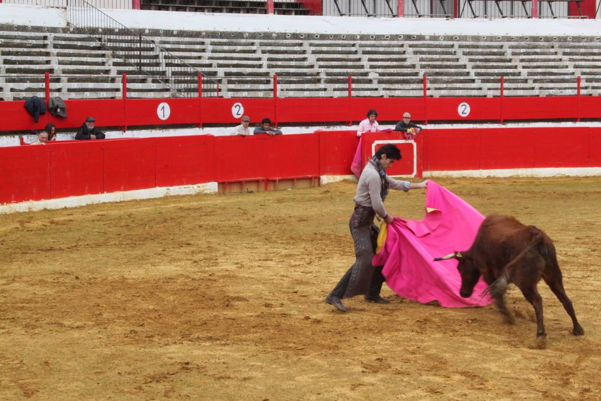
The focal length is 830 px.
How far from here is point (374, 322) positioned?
7.03 m

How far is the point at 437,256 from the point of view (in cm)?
782

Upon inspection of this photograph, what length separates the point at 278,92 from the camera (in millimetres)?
21828

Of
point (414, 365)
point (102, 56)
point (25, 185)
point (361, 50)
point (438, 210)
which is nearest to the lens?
point (414, 365)

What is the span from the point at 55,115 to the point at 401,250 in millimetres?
10572

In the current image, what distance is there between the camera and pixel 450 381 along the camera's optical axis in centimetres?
548

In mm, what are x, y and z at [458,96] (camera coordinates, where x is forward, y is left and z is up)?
(23859, -4561, 2996)

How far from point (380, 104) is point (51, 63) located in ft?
26.4

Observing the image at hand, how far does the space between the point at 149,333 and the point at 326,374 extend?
176 centimetres

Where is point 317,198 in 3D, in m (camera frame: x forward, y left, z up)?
(15.65, -0.32, 0.05)

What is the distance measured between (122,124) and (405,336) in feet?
40.9

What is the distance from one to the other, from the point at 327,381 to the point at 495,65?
21.4m

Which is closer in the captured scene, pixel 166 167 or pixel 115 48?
pixel 166 167

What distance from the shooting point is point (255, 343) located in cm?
642

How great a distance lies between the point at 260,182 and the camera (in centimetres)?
1672

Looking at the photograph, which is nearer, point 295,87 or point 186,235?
point 186,235

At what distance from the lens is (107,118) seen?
57.5 ft

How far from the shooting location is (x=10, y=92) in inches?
683

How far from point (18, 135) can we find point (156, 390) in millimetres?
11891

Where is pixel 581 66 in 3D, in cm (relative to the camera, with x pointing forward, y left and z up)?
(2591, -878, 419)

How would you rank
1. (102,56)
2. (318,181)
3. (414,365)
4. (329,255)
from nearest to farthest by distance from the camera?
(414,365), (329,255), (318,181), (102,56)

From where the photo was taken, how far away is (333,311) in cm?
741
